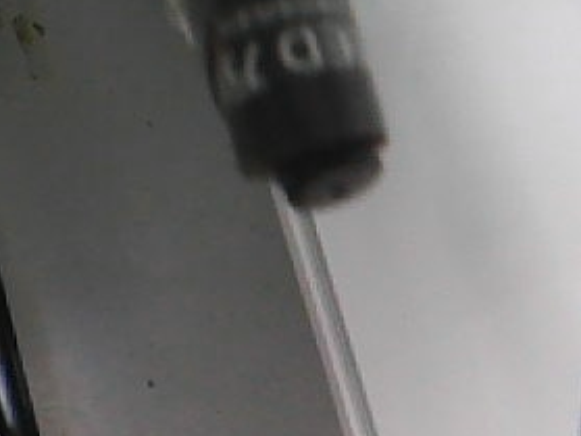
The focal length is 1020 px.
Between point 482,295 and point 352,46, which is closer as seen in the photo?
point 352,46

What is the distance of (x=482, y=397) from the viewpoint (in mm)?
361

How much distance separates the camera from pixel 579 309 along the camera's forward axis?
326mm

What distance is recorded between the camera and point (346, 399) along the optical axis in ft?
1.34

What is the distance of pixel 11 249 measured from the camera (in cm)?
103.7

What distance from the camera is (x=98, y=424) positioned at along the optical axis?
3.374ft

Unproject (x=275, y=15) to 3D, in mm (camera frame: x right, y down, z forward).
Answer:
(-2, -25, 124)

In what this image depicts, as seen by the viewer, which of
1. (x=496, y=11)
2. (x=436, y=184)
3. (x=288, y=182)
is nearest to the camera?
(x=288, y=182)

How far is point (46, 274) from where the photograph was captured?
3.408 ft

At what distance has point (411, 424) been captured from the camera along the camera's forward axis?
38.9cm

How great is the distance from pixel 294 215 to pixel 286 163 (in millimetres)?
293

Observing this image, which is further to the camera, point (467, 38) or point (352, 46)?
point (467, 38)

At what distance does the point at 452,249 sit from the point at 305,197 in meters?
0.24

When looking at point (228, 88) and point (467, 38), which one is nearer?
point (228, 88)

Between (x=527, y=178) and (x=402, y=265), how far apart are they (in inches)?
2.59

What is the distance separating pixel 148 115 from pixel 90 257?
0.518ft

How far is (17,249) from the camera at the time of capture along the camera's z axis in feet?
3.40

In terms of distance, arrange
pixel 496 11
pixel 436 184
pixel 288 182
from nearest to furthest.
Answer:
pixel 288 182 → pixel 496 11 → pixel 436 184

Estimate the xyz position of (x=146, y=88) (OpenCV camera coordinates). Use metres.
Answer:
(-0.150, -0.135, 1.063)

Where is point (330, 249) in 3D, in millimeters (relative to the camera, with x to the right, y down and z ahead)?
(16, 12, 406)

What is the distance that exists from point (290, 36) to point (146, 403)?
0.95 meters

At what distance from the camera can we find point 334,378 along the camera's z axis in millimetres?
410

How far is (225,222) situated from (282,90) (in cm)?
93.8
